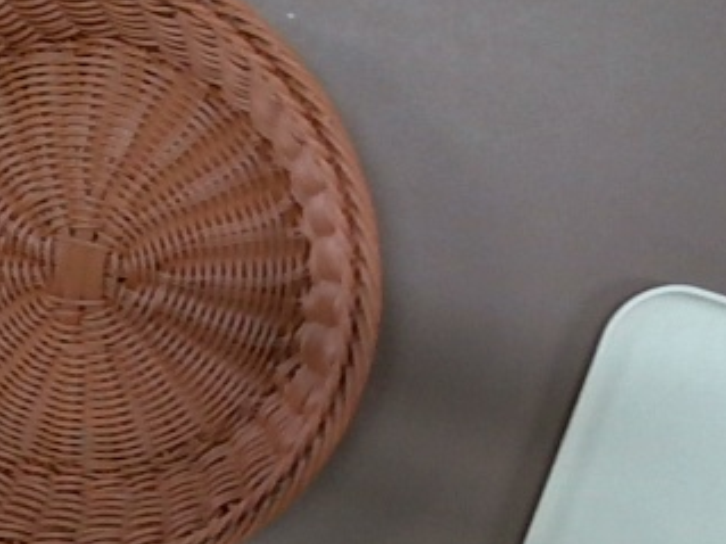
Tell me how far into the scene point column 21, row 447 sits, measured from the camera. roughly 449 mm
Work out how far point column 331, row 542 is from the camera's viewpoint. roughly 459 mm
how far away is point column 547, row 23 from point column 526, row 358 roughly 157 mm
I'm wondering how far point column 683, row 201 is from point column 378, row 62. roughly 157 mm
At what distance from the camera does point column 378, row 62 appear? roughly 426 mm
